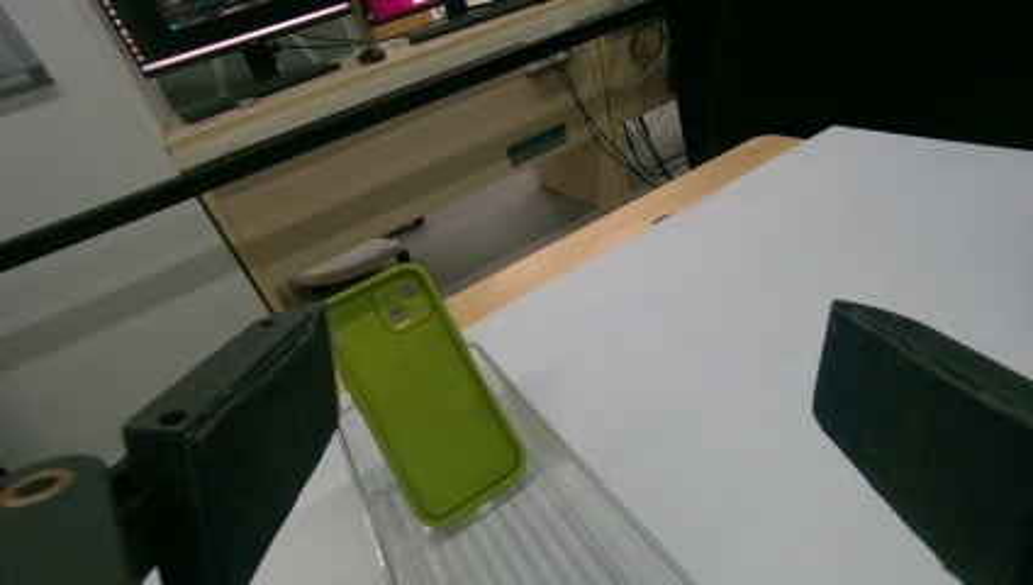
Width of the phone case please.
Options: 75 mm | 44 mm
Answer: 75 mm
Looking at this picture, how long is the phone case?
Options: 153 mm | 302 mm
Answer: 153 mm
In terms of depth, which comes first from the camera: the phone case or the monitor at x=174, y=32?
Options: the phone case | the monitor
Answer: the phone case
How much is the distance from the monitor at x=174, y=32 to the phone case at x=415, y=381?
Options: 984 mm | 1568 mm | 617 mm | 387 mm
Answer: 1568 mm
